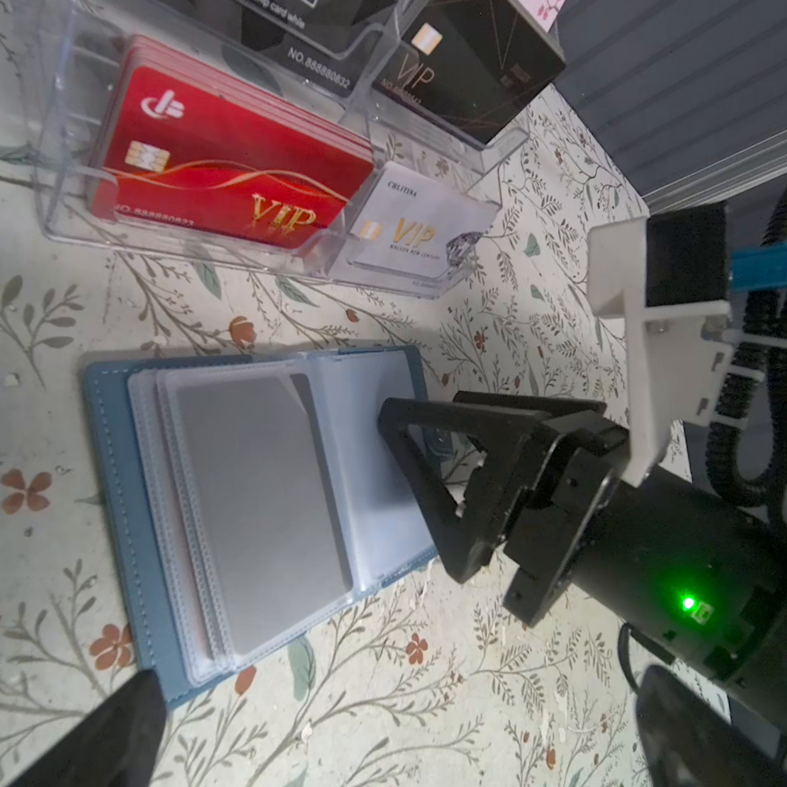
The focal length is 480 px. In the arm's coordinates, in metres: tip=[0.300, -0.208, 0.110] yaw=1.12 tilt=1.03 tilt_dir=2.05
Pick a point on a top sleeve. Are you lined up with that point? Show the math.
Top sleeve: pixel (189, 409)
Spot straight below the gripper: (199, 653)
Error right in the image: about -0.013 m
Error up in the image: about 0.071 m
Image right, in the arm's axes = (cos(yaw), sin(yaw)) = (cos(1.12), sin(1.12)) = (0.436, 0.900)
Image up, in the arm's axes = (-sin(yaw), cos(yaw)) = (-0.900, 0.436)
Move = error right * image right + error up * image up = -0.013 * (0.436, 0.900) + 0.071 * (-0.900, 0.436) = (-0.070, 0.019) m
New position = tip + move = (0.300, -0.208) + (-0.070, 0.019) = (0.230, -0.189) m
Distance to move = sqrt((-0.070)^2 + 0.019^2) = 0.073 m
Lined up (within 0.02 m)? 0.073 >= 0.02, so no
